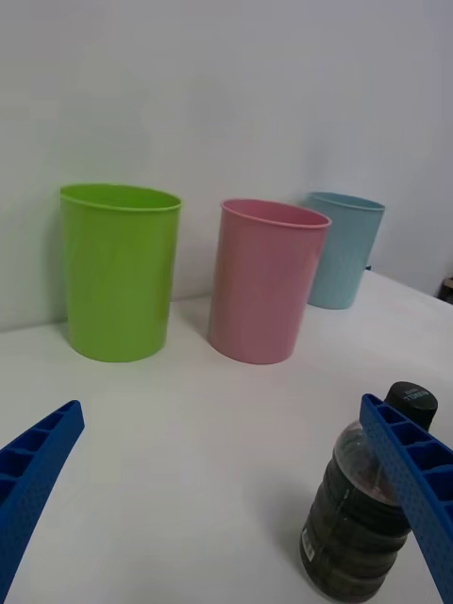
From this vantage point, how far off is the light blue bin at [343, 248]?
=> 752 mm
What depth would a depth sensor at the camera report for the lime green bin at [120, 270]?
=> 477 mm
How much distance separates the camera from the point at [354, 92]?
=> 792 mm
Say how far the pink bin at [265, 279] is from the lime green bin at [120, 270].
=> 198 mm
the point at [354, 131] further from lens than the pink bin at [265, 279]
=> Yes
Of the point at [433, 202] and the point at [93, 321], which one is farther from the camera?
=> The point at [433, 202]
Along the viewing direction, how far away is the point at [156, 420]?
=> 447 mm
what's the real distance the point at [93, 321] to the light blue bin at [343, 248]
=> 503 mm
